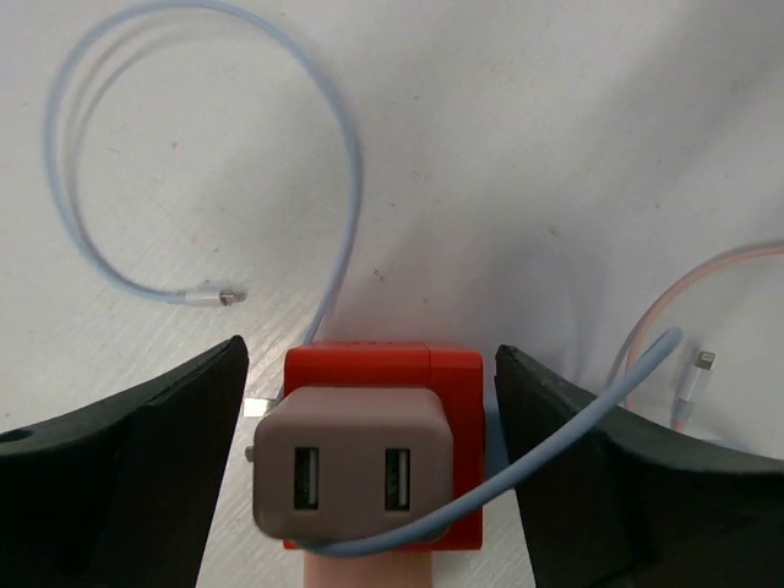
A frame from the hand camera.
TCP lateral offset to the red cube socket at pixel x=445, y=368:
right by 0.9 inches
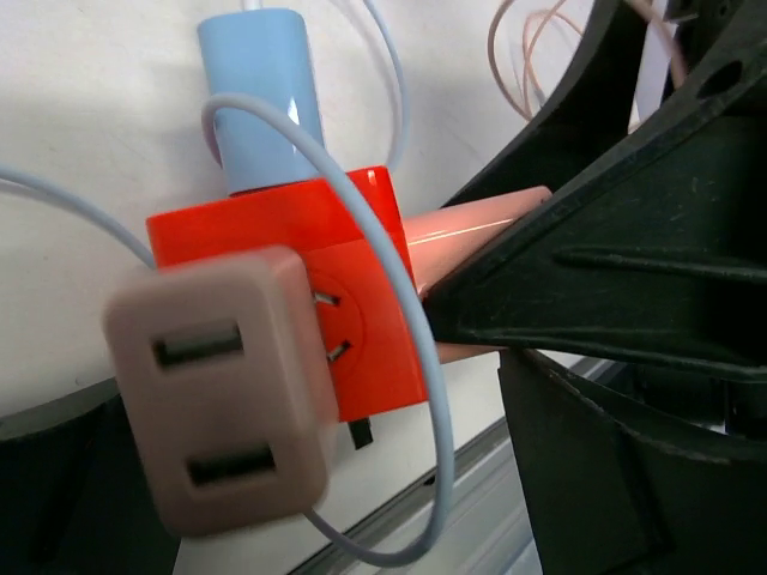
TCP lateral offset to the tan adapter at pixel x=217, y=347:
left by 0.7 inches
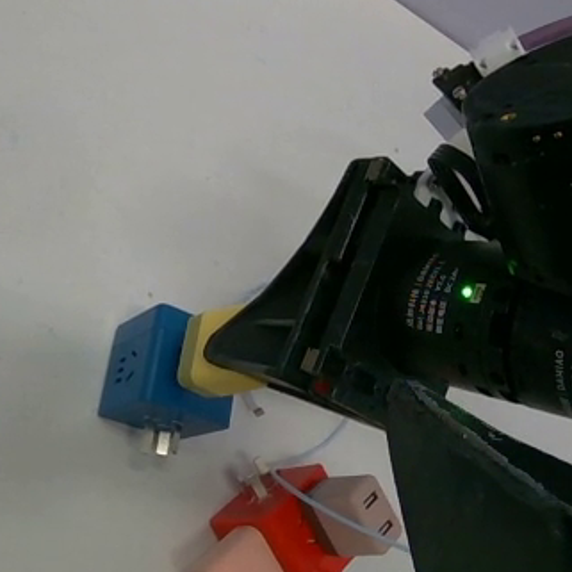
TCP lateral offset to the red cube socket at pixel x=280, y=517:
right by 1.7 inches
